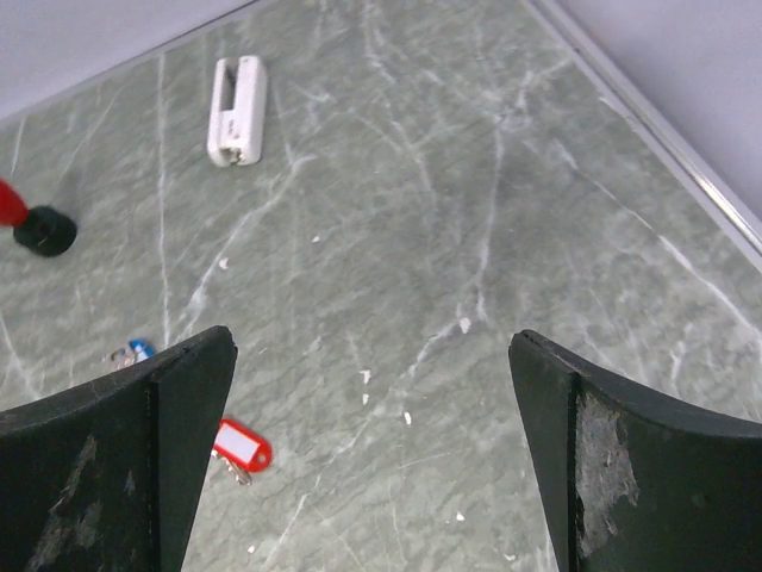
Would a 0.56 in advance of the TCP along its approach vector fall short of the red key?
Yes.

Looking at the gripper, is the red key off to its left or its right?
left

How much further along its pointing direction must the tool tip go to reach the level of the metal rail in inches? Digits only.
9.2

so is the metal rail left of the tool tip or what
No.

